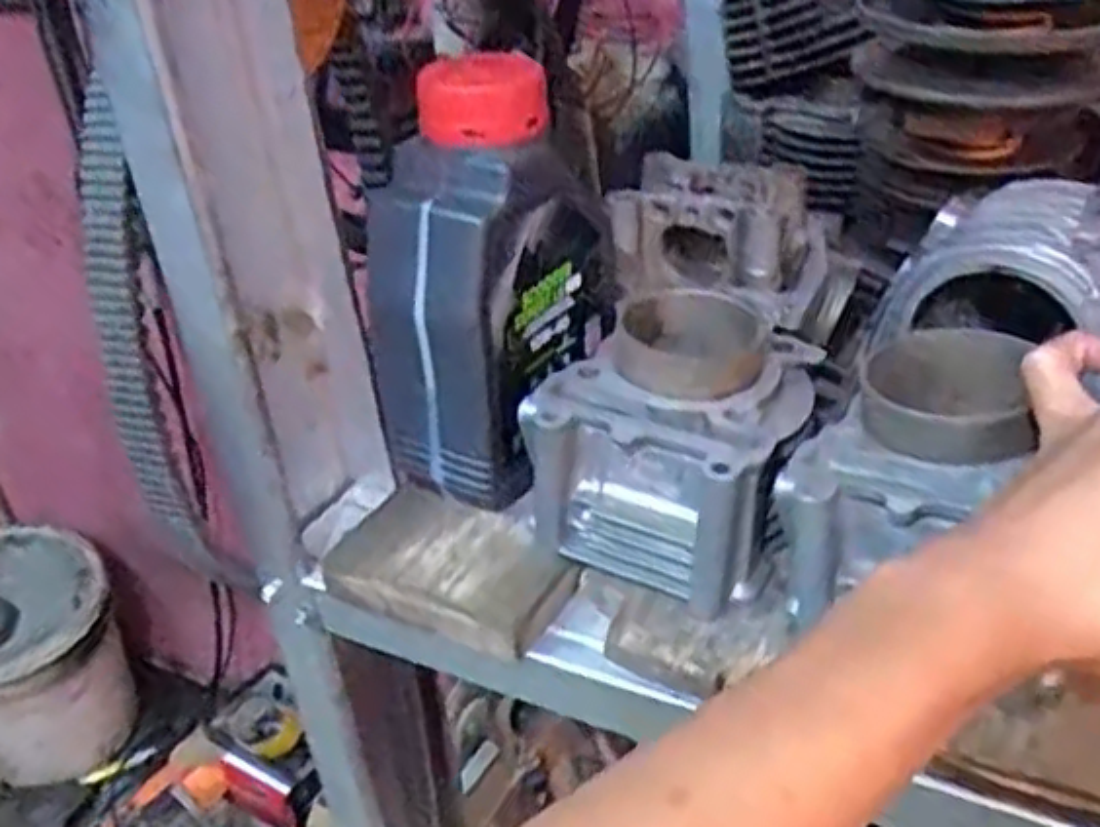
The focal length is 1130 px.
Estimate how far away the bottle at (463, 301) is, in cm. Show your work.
Edge pixels: (489, 53), (489, 509)
Real span ~ 20.6 cm
Apparent span = 509 - 53 = 456 px
Distance from the camera = focal length * real span / apparent span = 1130 * 20.6 / 456 = 51.0 cm
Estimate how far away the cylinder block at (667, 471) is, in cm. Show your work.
Edge pixels: (703, 289), (703, 616)
Real span ~ 14.4 cm
Apparent span = 616 - 289 = 327 px
Distance from the camera = focal length * real span / apparent span = 1130 * 14.4 / 327 = 49.8 cm
